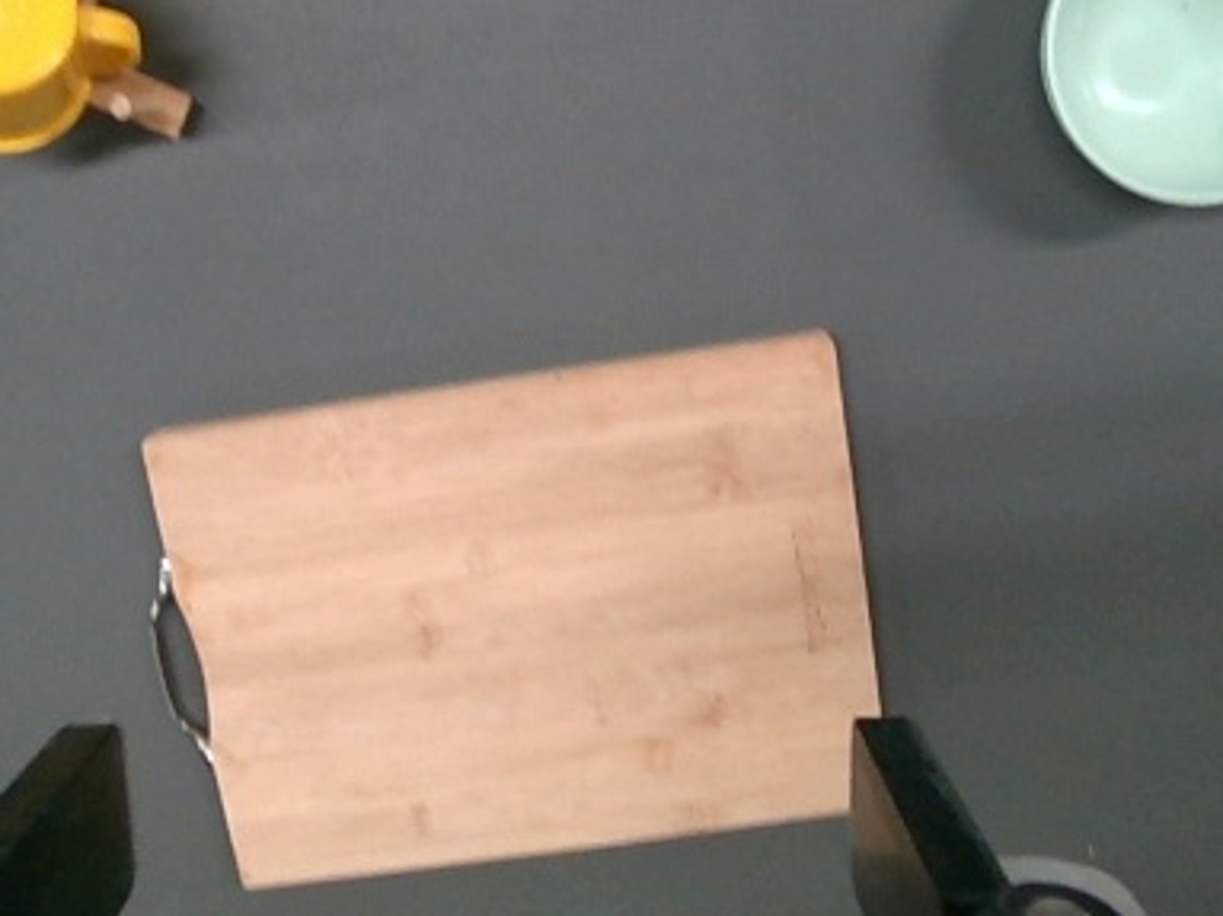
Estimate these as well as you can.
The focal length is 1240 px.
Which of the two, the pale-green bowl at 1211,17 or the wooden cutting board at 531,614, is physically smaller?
The pale-green bowl
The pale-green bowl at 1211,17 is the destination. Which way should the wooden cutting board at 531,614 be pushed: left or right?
Right
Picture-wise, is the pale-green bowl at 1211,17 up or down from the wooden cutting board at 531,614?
Up
